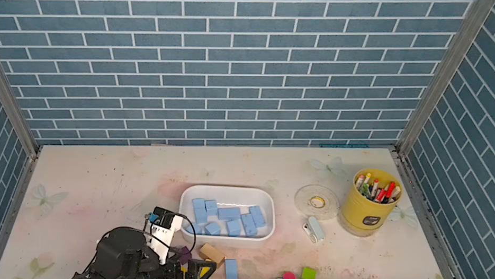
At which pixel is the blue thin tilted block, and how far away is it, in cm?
(250, 228), 103.4 cm
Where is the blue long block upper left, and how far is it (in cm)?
(258, 217), 105.8 cm
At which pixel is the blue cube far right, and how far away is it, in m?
(234, 227), 1.029 m
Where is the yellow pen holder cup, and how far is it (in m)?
(373, 194), 0.999 m
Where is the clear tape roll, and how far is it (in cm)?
(320, 202), 110.0 cm
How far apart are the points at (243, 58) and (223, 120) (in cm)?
21.4
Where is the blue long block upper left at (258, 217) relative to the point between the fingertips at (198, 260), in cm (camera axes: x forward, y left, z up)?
30.6, -15.7, 5.6
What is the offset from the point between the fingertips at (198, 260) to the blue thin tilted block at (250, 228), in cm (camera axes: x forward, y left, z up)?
28.2, -13.3, 2.7
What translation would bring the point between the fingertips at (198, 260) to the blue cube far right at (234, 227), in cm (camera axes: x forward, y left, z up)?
27.7, -9.1, 3.0
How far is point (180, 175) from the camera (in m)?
1.168
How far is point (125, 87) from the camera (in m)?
1.098
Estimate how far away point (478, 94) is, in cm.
94.2
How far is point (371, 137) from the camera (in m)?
1.255
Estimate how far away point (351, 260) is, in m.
0.995
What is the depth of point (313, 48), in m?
1.008
